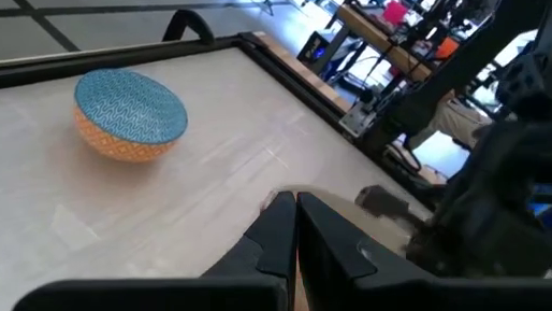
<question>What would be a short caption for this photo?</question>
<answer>Patterned bowl on a robot's worktable</answer>
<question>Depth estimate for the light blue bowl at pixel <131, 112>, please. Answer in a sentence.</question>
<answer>The camera is separated from the light blue bowl at pixel <131, 112> by 38.2 centimeters.</answer>
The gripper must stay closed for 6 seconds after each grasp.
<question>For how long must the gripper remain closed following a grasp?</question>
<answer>6 seconds</answer>
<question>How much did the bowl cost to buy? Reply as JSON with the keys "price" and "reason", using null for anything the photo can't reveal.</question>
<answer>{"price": null, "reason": "The photo does not show what the bowl cost."}</answer>
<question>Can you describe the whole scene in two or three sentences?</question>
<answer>A patterned bowl, blue inside and orange outside, sits on a pale tabletop with a black frame around its edge. Dark gripper fingers reach in from the bottom, and black robotic equipment fills the right side. A cluttered wooden desk is blurred in the background.</answer>
